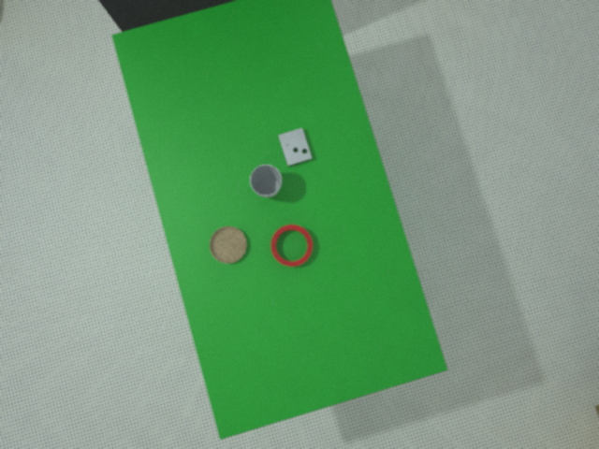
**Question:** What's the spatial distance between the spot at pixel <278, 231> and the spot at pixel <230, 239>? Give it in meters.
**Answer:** 0.119

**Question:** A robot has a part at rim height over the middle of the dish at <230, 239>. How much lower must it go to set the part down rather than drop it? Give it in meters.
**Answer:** 0.010

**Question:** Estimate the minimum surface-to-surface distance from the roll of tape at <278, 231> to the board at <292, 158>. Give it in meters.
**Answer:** 0.144

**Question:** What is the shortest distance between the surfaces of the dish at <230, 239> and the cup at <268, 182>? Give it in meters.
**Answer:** 0.096

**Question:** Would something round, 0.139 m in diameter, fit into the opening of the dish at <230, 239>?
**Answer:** No

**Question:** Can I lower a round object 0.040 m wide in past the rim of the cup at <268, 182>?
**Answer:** Yes

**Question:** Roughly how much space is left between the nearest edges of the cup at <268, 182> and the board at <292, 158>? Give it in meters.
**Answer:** 0.038

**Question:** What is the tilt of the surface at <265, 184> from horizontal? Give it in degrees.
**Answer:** 0

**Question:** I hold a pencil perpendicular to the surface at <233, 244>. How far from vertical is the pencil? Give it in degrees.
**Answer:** 0

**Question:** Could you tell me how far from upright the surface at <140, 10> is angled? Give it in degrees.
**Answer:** 0

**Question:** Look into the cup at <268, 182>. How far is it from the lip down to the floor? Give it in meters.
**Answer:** 0.078

